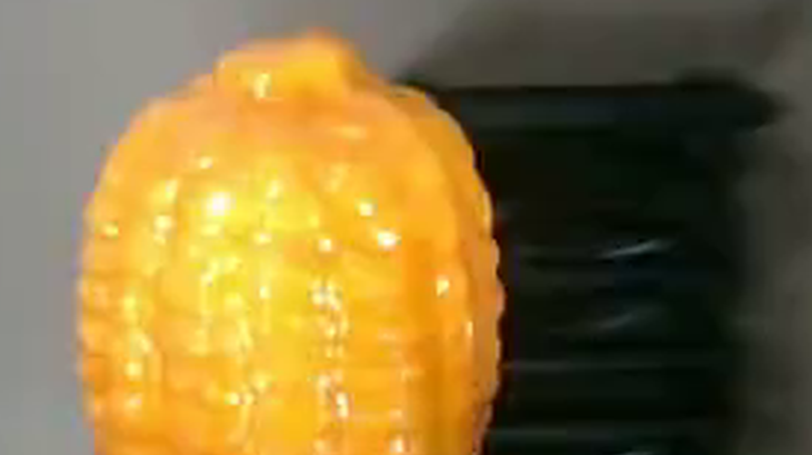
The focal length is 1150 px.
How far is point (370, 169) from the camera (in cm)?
11.4
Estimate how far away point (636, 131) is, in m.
0.383
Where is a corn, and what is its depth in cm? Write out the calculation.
Location: (290, 314)
Opposite edges: (98, 444), (476, 444)
Span in the image = 476 - 98 = 378 px
Real span: about 3.9 cm
Depth = focal length * real span / span in the image = 1150 * 3.9 / 378 = 11.9 cm
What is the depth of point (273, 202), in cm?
11.0
